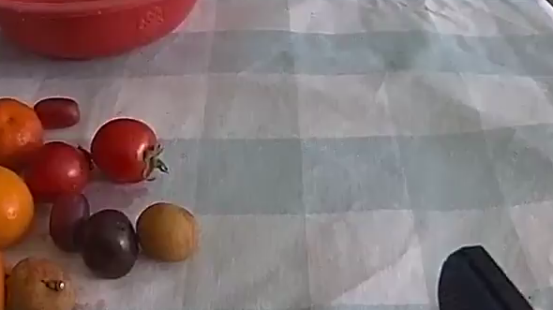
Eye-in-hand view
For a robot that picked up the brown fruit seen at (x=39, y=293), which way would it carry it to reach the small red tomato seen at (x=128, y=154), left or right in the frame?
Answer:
right
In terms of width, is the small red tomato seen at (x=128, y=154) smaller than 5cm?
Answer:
yes
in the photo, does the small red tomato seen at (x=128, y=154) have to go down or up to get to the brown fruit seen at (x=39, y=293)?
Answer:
down
